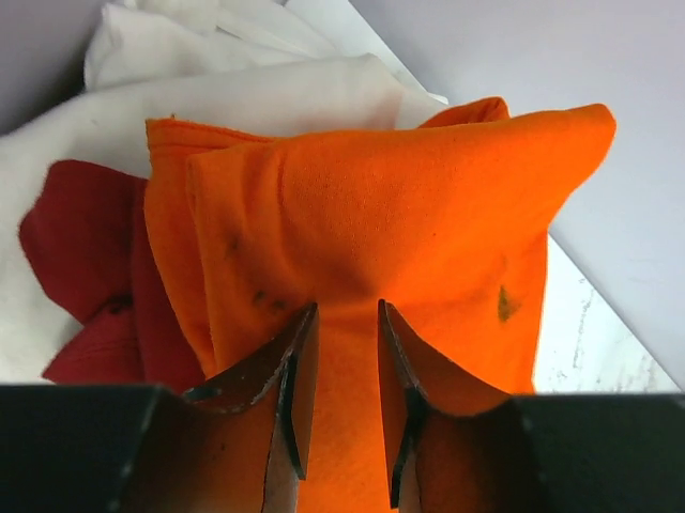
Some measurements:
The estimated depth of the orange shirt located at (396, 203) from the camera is 0.137 metres.
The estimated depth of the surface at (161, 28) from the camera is 0.174 metres.
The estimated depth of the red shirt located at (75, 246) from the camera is 0.125 metres.
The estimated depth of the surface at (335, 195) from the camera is 0.130 metres.
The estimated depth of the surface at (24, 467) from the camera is 0.030 metres.
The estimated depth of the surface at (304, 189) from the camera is 0.127 metres.
